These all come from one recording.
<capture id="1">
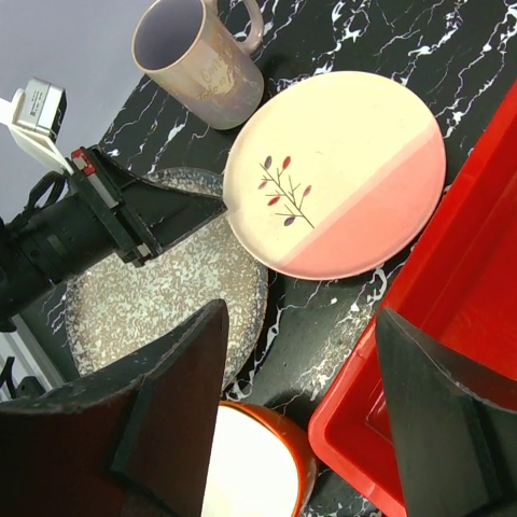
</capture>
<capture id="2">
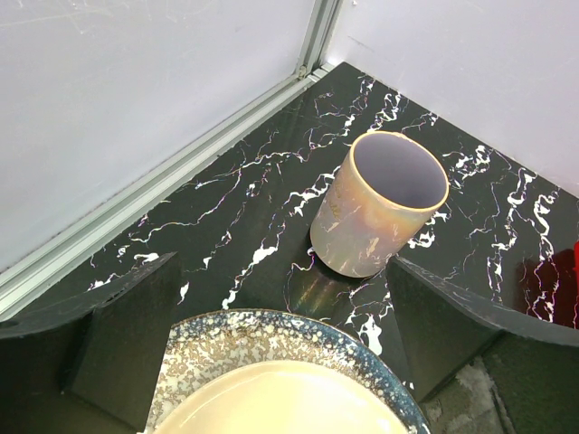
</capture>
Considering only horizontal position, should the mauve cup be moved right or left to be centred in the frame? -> Left.
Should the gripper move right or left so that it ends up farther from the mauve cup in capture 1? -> Right.
